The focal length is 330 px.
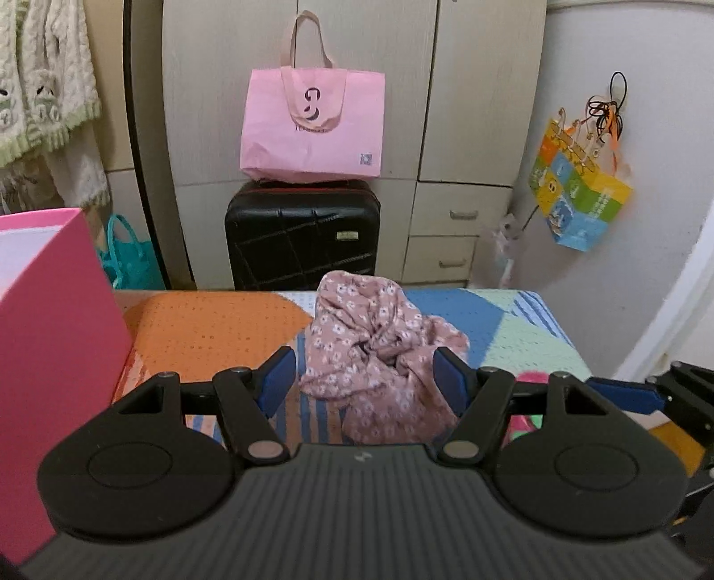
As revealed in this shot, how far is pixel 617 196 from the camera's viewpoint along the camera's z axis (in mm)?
516

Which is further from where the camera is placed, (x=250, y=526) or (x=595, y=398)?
(x=595, y=398)

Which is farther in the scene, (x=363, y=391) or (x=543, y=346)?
(x=543, y=346)

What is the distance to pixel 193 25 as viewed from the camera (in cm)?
56.7

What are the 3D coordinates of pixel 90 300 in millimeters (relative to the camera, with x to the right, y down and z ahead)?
(-161, 15, 150)

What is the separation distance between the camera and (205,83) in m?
0.669

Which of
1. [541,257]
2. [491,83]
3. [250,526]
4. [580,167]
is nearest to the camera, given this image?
[250,526]

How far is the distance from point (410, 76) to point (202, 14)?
565 mm

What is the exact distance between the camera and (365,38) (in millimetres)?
672

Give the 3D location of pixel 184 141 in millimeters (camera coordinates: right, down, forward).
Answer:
(-467, -357, 747)

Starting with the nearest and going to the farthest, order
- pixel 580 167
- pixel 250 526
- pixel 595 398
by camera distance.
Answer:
pixel 250 526 → pixel 595 398 → pixel 580 167

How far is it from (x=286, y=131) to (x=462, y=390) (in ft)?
2.307

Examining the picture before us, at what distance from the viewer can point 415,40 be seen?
689mm

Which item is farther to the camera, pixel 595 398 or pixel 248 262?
pixel 248 262

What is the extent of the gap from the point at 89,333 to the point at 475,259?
1.132m

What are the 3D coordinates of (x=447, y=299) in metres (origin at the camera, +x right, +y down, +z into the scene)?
(0.076, 0.021, 0.282)

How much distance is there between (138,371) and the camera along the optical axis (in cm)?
18.6

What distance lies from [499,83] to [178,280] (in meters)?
1.209

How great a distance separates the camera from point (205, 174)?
81.5cm

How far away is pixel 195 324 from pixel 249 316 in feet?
0.141

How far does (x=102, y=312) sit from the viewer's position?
16.3 cm

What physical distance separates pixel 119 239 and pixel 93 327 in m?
0.909

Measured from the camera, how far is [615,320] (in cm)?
57.4
